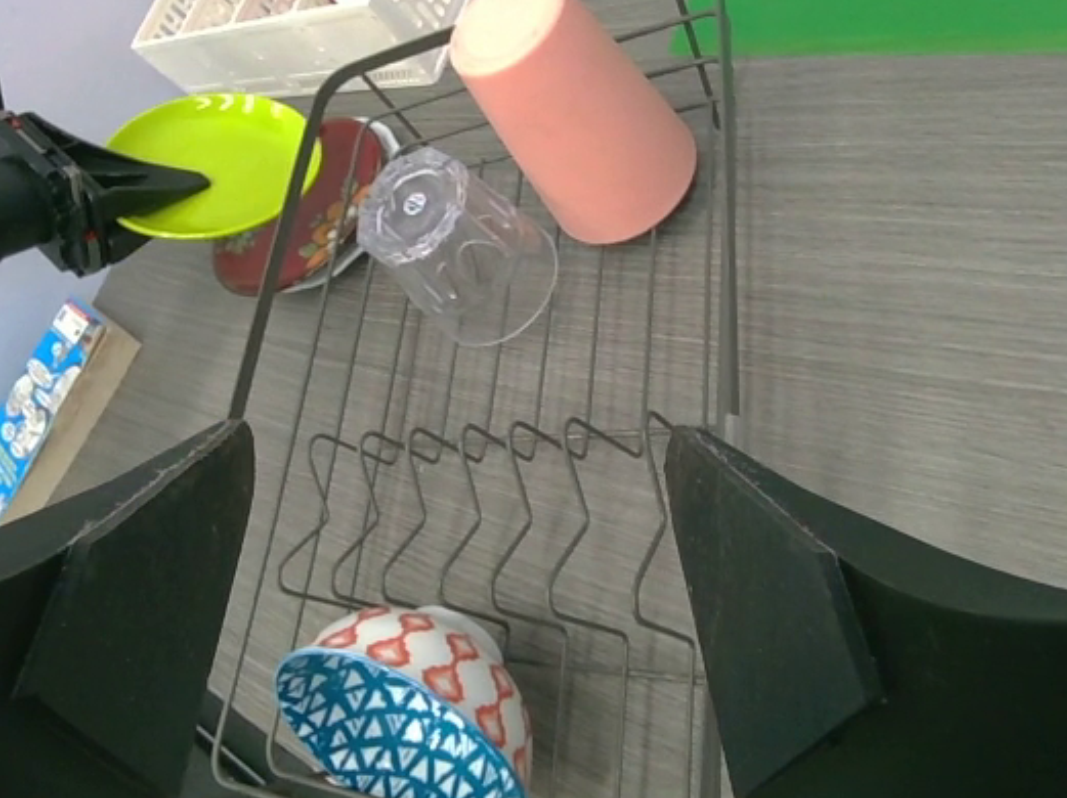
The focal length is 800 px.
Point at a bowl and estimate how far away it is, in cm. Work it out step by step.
Location: (400, 733)
Edge pixels: (279, 669), (529, 735)
Apparent size = √((529 − 279)² + (735 − 669)²) = 259 px
True size ≈ 10.5 cm
Distance = focal length × true size ÷ apparent size = 800 × 10.5 ÷ 259 = 32.4 cm
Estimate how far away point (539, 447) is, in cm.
43.6
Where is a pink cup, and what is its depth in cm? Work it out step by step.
Location: (592, 134)
Edge pixels: (509, 148), (634, 62)
Apparent size = √((634 − 509)² + (148 − 62)²) = 152 px
True size ≈ 7.0 cm
Distance = focal length × true size ÷ apparent size = 800 × 7.0 ÷ 152 = 36.8 cm
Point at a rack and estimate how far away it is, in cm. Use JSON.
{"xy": [482, 483], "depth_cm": 44.7}
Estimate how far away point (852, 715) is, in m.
0.077
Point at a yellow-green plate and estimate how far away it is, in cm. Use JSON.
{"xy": [236, 140], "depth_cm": 56.9}
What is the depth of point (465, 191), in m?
0.394
